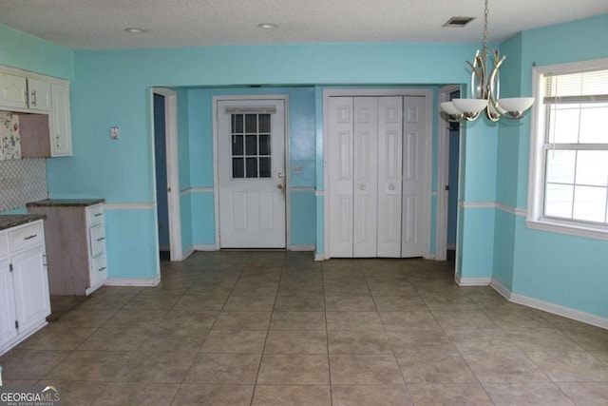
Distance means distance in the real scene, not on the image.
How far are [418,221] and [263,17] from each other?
3287mm

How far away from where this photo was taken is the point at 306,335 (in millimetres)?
3781

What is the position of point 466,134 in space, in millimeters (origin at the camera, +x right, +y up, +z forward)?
(1587, 666, 4824)

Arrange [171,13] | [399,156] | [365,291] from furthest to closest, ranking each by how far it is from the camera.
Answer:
1. [399,156]
2. [365,291]
3. [171,13]

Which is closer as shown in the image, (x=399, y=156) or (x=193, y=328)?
(x=193, y=328)

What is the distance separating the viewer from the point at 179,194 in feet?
19.7

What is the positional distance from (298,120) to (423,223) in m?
2.06

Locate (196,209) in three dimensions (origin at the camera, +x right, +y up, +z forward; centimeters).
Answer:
(-144, -9, 663)

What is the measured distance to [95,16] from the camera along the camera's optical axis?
12.1 feet

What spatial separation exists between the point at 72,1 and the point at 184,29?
0.96m

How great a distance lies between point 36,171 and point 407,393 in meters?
4.02

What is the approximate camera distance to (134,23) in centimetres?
391

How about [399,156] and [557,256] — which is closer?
[557,256]

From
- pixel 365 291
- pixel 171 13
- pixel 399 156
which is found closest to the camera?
pixel 171 13

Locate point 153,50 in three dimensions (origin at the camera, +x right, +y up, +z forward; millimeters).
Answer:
(-1475, 1489, 4852)

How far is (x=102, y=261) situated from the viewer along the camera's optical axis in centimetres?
500

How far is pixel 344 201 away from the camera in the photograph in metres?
6.01

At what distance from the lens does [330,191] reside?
236 inches

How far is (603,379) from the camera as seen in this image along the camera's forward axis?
304cm

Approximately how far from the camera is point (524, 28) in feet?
13.5

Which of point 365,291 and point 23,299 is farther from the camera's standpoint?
point 365,291

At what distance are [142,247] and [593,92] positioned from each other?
14.1 feet

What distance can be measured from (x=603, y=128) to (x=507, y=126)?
2.95 ft
